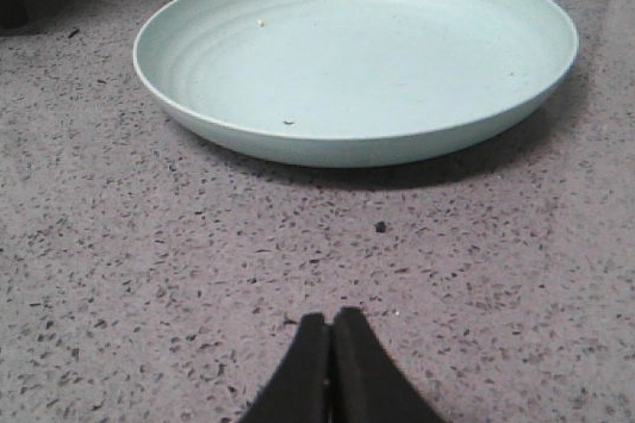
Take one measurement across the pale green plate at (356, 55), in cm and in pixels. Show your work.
True size ≈ 18.4 cm
Edges: (134, 63), (573, 63)
Apparent size = 573 − 134 = 439 px
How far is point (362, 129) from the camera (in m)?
0.248
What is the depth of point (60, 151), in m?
0.249
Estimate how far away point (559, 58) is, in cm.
25.4
